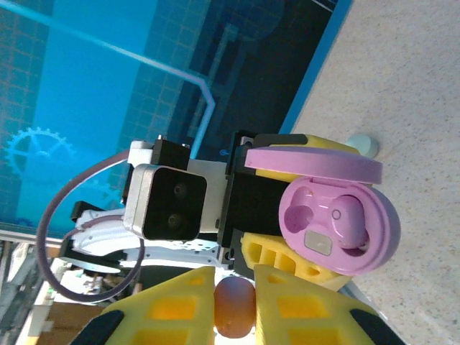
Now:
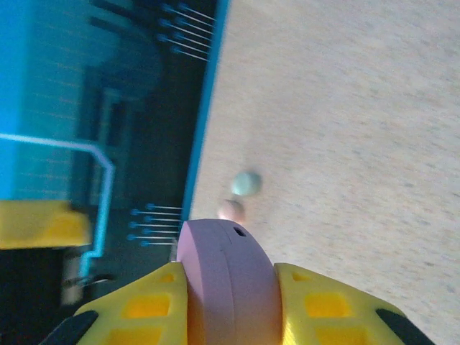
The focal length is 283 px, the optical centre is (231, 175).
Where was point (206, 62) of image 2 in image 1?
[331, 13]
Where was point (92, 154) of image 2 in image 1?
[200, 88]
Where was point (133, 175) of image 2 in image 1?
[230, 116]
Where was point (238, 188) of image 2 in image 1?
hidden
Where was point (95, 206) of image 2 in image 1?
[191, 138]
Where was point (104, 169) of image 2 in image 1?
[207, 104]
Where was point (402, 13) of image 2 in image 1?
out of view
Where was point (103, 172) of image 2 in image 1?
[205, 107]
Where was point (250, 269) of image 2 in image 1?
moved
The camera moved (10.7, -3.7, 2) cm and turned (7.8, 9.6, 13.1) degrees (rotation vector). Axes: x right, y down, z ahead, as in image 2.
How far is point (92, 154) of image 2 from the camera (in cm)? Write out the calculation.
Same point in image 1: (200, 88)
Lens distortion: small
With the camera's turn undone = (200, 88) rotated by (-7.8, -9.6, -13.1) degrees = (138, 141)
Parallax in x = 138 − 92 = 46 px
Pixels from centre = 138 − 231 = -93 px
Depth = (focal length × move right − pixels from centre × move ahead) ÷ parallax = (283 × 10.7 − (-93) × 2) ÷ 46 = (3028.1 − (-186)) ÷ 46 = 3214.1 ÷ 46 = 69.9 cm
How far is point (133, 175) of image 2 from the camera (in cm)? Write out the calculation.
Same point in image 1: (230, 116)
Lens distortion: small
With the camera's turn undone = (230, 116) rotated by (-7.8, -9.6, -13.1) degrees = (174, 162)
Parallax in x = 174 − 133 = 41 px
Pixels from centre = 174 − 231 = -57 px
Depth = (focal length × move right − pixels from centre × move ahead) ÷ parallax = (283 × 10.7 − (-57) × 2) ÷ 41 = (3028.1 − (-114)) ÷ 41 = 3142.1 ÷ 41 = 76.6 cm
